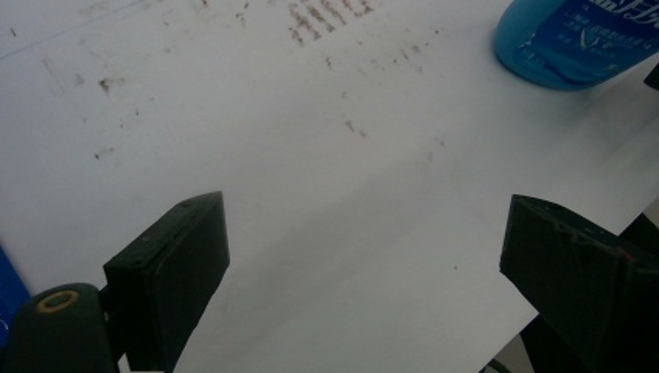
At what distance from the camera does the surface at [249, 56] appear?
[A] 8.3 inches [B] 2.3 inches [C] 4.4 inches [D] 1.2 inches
[A]
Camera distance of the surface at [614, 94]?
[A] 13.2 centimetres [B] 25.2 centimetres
[B]
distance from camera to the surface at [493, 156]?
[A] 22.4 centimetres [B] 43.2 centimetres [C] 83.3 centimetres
[A]
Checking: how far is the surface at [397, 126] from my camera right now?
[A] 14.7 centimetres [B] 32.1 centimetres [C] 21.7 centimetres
[C]
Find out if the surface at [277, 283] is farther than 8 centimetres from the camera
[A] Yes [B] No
[A]
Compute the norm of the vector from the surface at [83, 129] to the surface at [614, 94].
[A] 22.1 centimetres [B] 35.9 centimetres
[B]
